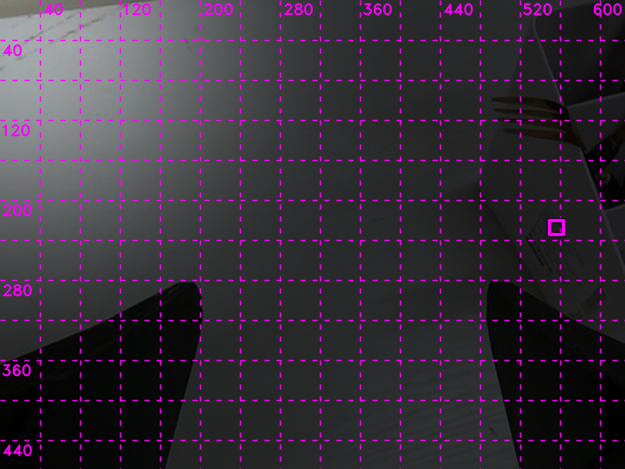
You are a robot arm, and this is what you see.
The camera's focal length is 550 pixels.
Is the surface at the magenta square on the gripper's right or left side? right
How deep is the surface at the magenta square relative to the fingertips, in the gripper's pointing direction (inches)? 4.4 inches
